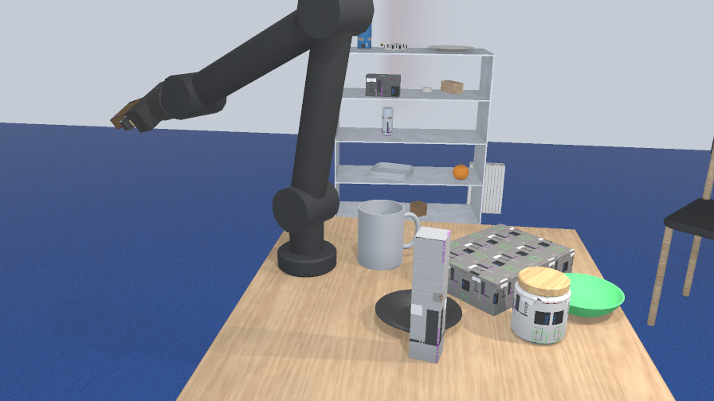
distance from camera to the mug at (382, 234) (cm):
113
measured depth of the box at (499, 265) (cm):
105
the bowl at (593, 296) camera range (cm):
105
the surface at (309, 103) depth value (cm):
102
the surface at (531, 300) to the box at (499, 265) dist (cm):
15
